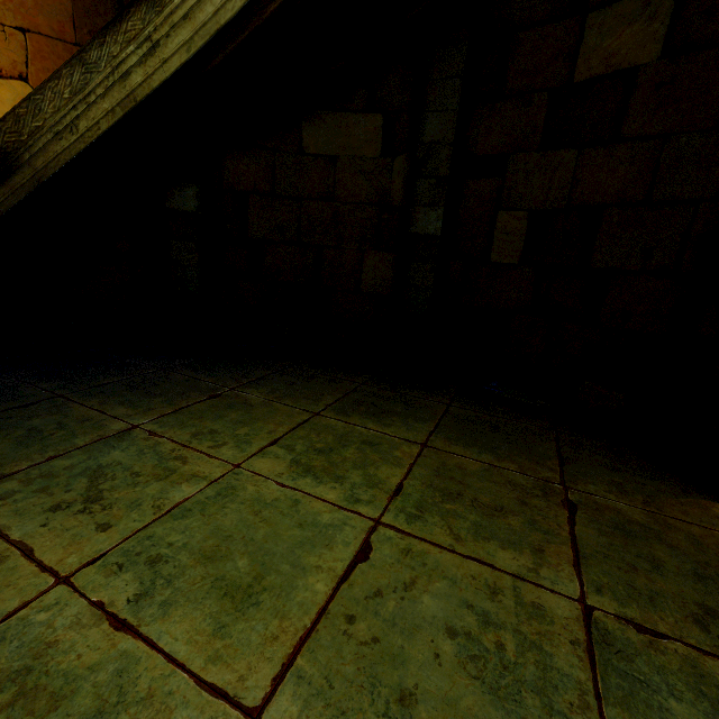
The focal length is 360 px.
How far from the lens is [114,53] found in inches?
91.6

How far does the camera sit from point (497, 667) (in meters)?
1.47

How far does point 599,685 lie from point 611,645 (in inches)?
9.3

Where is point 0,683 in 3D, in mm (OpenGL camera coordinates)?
(-1270, -1147, -1272)

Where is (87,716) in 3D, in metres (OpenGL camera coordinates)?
(-0.92, -1.20, -1.21)

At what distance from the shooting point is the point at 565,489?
2.75 metres

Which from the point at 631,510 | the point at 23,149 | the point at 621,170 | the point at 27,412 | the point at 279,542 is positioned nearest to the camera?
the point at 279,542

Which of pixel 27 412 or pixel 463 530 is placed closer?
pixel 463 530

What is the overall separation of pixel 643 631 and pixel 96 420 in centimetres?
395

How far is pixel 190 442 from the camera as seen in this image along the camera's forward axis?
2918mm

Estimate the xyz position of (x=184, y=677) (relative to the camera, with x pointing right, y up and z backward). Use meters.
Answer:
(-0.65, -1.19, -1.34)

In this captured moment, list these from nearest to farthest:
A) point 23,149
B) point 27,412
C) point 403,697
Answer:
1. point 403,697
2. point 23,149
3. point 27,412

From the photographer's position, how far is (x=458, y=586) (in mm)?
1827

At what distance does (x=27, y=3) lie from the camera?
3.76 meters

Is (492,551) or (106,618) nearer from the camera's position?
(106,618)

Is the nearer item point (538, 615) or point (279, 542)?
point (538, 615)

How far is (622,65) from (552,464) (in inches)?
156

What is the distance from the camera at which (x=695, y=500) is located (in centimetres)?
277

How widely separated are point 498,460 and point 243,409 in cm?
243

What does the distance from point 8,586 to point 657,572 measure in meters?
3.30

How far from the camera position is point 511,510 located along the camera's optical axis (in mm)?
2449

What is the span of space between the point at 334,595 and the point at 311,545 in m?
0.33

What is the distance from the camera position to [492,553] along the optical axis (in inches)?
81.3
